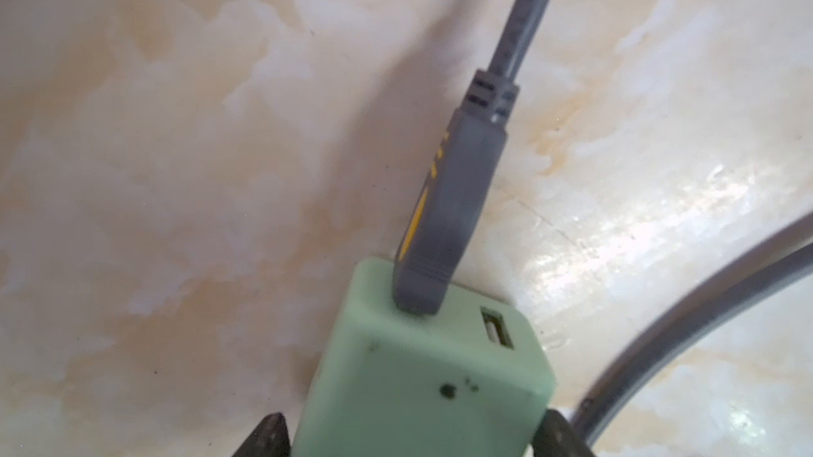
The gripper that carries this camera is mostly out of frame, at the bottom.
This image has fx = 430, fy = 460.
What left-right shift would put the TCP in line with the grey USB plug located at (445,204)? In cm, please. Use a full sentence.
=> With respect to the gripper tips, the lateral displacement of the grey USB plug located at (445,204) is 0.6 cm to the right.
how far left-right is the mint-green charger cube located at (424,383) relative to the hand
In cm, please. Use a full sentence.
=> Seen from the wrist camera, the mint-green charger cube located at (424,383) is offset from the fingertips by 0.3 cm to the right.
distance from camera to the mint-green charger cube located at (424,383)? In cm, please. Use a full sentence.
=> The mint-green charger cube located at (424,383) lies at roughly 7.1 cm from the camera.
